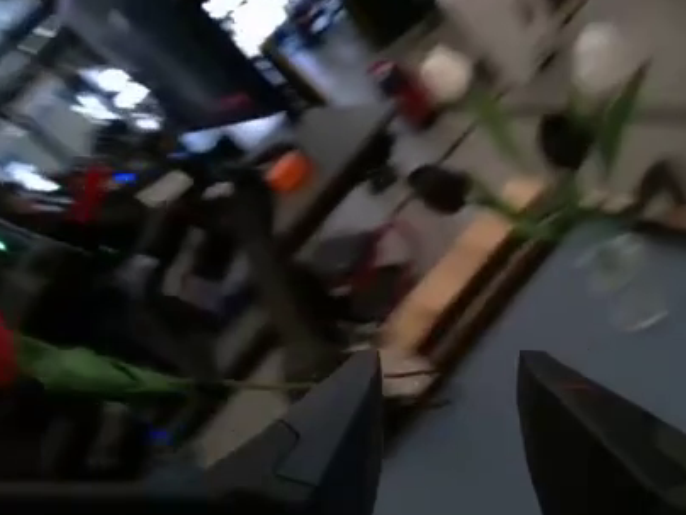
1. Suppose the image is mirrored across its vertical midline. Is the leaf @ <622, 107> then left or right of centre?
left
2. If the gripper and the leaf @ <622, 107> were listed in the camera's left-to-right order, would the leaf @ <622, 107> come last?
yes
